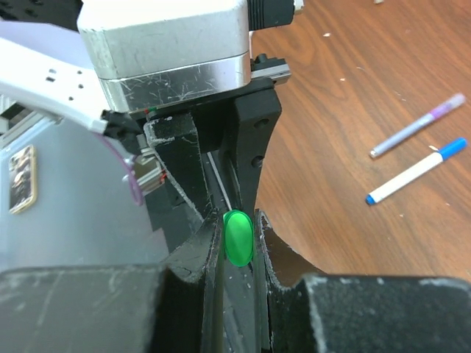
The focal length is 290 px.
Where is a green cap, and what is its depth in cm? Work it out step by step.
Position in the image: (238, 232)
Edges: (238, 210), (238, 266)
Apparent span = 266 − 210 = 56 px
True span ≈ 2.7 cm
Depth = focal length × true span ÷ apparent span = 290 × 2.7 ÷ 56 = 14.0 cm
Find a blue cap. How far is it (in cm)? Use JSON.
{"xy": [452, 148], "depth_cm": 31.8}
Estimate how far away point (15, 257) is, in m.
0.58
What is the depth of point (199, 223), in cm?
42.7
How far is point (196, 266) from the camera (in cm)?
7.7
